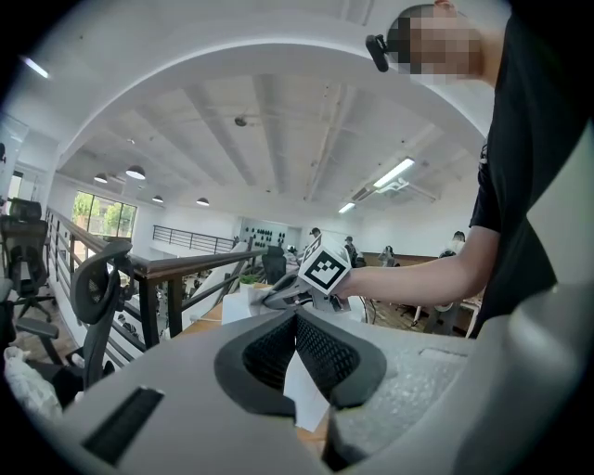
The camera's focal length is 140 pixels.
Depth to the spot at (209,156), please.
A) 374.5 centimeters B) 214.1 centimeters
A)
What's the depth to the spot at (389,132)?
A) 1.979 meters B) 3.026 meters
A)
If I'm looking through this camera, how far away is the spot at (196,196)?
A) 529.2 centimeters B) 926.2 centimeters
A)
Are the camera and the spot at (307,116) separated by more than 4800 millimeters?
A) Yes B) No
B)
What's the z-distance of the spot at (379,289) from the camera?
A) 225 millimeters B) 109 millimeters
A)
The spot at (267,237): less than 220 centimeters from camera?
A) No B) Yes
A)
